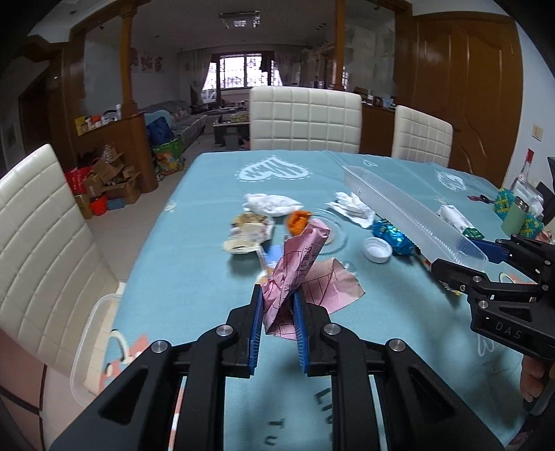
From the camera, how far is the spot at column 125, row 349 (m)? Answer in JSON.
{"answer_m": 0.150}
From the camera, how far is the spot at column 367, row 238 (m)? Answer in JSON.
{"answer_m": 0.279}
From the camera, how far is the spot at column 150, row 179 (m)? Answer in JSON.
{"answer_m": 1.932}
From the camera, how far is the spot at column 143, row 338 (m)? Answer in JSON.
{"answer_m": 0.163}
